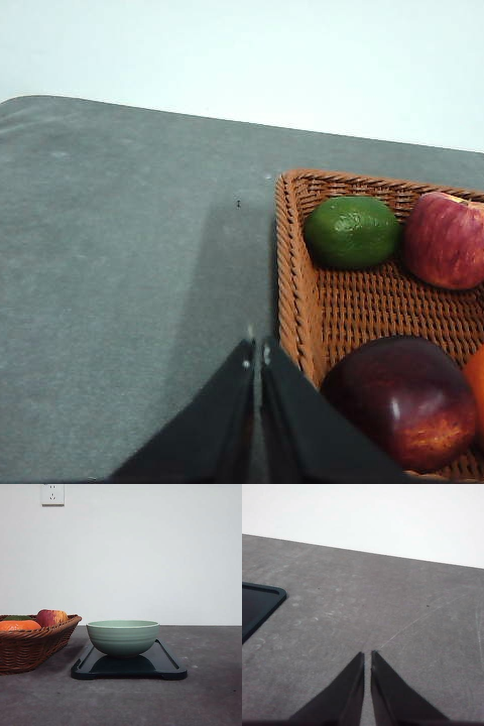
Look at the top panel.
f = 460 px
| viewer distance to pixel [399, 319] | 0.32m |
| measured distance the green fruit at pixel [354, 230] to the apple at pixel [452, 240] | 0.07m |
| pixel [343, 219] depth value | 0.34m |
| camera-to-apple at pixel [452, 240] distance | 0.32m |
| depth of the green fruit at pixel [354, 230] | 0.34m |
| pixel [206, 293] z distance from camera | 0.34m |
